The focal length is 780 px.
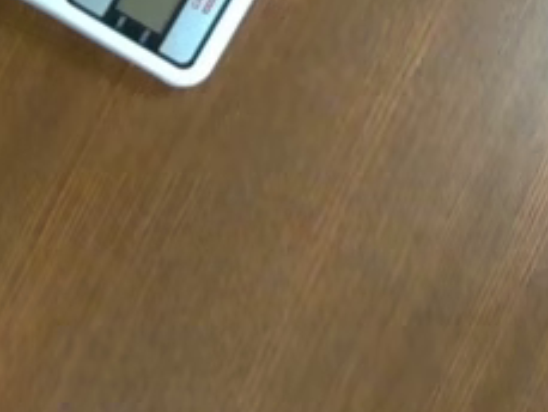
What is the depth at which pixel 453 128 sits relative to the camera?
12.43 inches

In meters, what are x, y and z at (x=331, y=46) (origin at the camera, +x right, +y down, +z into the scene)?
(0.023, -0.064, 0.313)

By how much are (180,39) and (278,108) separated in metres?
0.048

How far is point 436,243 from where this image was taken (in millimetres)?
314

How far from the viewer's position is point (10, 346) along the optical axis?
30.0 cm

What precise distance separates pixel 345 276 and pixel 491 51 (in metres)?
0.108

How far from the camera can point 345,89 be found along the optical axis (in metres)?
0.313

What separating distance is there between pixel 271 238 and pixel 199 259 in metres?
0.029

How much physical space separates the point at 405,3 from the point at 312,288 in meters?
0.121

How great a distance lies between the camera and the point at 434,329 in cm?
31.3

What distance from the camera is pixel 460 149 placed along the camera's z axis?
0.316 m

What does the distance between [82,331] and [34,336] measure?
0.019 meters

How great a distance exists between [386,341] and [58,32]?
0.178 metres

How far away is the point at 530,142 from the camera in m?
0.318

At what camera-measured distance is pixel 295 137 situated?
31.1 cm

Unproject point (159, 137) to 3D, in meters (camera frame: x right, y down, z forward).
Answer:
(-0.046, -0.027, 0.306)

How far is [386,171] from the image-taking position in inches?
12.33

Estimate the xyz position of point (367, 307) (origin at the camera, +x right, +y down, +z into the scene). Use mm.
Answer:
(36, 39, 311)
